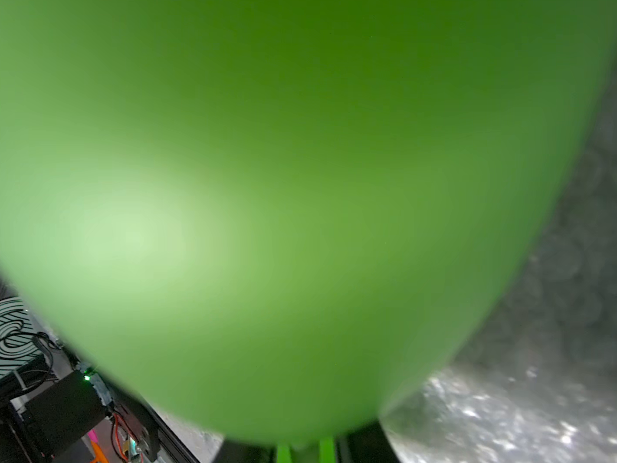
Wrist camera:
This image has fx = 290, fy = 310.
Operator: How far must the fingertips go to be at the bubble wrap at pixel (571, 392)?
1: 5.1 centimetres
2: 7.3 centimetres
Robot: 2
